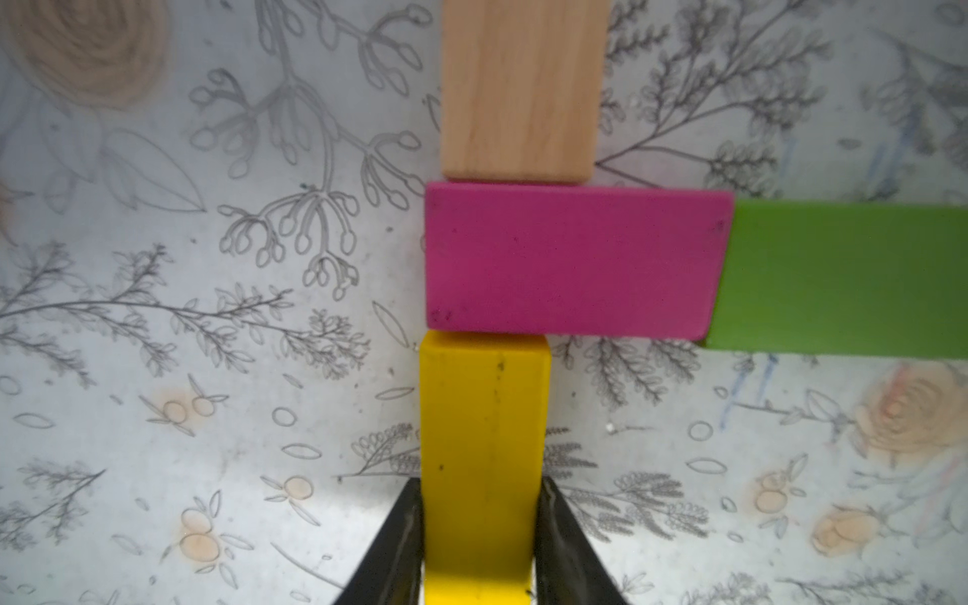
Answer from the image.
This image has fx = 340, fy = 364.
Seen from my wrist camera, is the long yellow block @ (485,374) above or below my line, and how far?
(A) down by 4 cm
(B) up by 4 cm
B

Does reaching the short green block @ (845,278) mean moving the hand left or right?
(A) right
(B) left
A

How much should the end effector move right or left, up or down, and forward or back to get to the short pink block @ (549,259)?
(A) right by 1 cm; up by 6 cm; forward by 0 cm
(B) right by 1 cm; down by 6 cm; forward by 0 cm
A

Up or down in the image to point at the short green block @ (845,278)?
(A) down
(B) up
B

